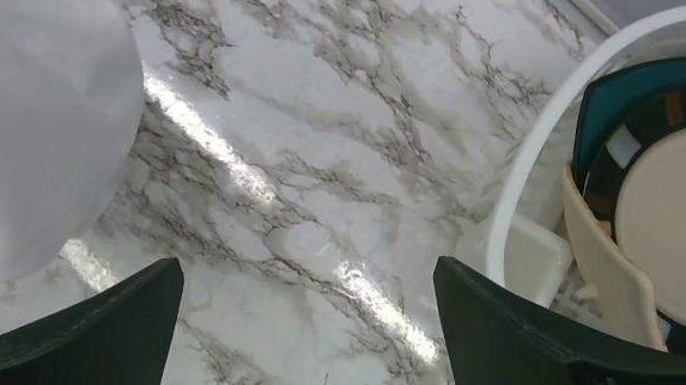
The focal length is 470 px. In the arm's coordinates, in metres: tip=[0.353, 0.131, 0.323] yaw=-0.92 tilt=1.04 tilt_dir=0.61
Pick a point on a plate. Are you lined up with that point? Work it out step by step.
Plate: pixel (611, 96)
Where the gripper would land if lowered vertically: (296, 278)
Gap right in the picture: about 0.234 m
Gap up in the picture: about 0.131 m
Picture right, in the arm's axes = (cos(yaw), sin(yaw)) = (cos(-0.92), sin(-0.92)) = (0.606, -0.796)
Picture up, in the arm's axes = (-sin(yaw), cos(yaw)) = (0.796, 0.606)
Move = gap right * picture right + gap up * picture up = 0.234 * (0.606, -0.796) + 0.131 * (0.796, 0.606) = (0.246, -0.107) m
New position = tip + move = (0.353, 0.131) + (0.246, -0.107) = (0.599, 0.024) m
Length of the move = sqrt(0.246^2 + (-0.107)^2) = 0.268 m
Lined up (within 0.02 m)? 0.268 >= 0.02, so no
